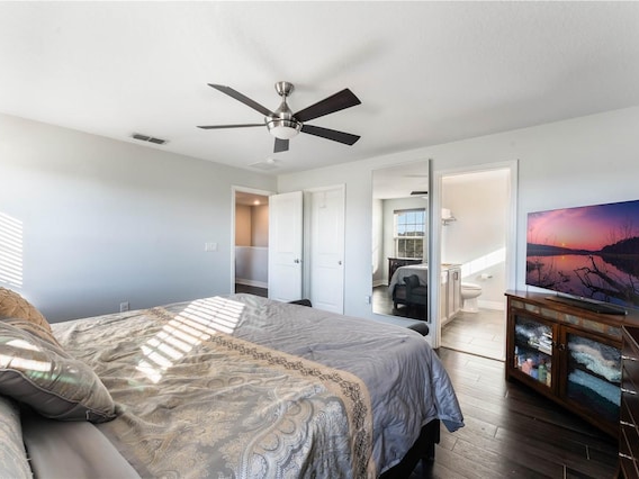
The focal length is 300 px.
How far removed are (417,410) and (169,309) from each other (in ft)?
6.53

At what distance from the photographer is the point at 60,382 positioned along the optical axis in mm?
888

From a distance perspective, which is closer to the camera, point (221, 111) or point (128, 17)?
point (128, 17)

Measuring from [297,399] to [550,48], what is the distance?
93.8 inches

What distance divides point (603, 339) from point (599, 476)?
809mm

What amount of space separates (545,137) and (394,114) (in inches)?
61.8

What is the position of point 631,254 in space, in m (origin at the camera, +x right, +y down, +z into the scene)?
(2.15, 0.10, 1.97)

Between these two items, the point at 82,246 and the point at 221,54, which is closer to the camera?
the point at 221,54

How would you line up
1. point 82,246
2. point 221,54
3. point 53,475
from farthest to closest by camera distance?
1. point 82,246
2. point 221,54
3. point 53,475

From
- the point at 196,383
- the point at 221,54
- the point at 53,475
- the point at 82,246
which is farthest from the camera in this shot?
the point at 82,246

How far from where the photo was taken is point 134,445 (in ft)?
2.92

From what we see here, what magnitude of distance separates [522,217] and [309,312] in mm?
2397

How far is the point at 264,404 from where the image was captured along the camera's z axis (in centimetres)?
108

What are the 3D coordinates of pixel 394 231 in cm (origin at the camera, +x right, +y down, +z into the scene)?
(104, -12, 408)

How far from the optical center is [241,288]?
764 cm

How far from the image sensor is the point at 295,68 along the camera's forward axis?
2.01 meters

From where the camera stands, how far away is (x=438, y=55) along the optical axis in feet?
6.10

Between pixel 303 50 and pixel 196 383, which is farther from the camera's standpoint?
pixel 303 50

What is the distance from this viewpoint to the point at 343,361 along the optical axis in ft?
4.76

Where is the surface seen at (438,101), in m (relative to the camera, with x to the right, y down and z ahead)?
(1.00, -1.16, 2.47)

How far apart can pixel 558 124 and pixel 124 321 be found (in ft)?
13.5

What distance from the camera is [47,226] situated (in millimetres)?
3158

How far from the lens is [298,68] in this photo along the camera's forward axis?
2012 millimetres
